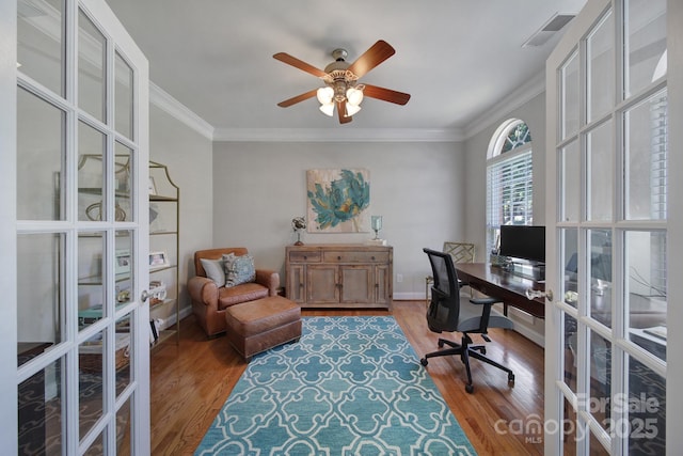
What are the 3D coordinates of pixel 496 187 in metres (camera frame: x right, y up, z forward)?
(2.01, 0.52, 3.17)

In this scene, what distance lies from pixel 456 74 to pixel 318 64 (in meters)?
1.28

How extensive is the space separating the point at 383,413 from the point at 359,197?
2722 mm

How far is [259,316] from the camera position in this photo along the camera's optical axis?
86.8 inches

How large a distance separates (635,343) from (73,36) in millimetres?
1856

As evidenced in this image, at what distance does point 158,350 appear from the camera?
2.33 metres

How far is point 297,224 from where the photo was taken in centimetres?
357

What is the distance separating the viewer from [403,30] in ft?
5.72

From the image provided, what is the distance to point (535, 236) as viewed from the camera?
7.14ft

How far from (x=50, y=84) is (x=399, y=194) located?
3.53 meters

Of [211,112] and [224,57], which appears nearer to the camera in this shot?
[224,57]

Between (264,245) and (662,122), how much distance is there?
3.72m

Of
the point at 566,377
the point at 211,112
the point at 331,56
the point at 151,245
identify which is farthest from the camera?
the point at 211,112

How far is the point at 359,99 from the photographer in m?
1.91

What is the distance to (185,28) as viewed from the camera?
172cm

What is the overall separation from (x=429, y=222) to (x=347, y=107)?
7.76 ft

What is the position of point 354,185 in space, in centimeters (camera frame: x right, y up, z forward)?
(20, 65, 372)

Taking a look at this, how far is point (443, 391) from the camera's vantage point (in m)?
1.77

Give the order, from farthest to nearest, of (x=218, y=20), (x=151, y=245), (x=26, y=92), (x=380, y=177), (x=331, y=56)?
(x=380, y=177), (x=151, y=245), (x=331, y=56), (x=218, y=20), (x=26, y=92)

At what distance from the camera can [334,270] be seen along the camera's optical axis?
3.37 metres

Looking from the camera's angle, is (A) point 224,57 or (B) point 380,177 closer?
(A) point 224,57

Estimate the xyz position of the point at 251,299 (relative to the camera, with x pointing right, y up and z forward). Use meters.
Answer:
(-1.01, -0.80, 2.74)

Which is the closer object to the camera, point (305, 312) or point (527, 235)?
point (527, 235)
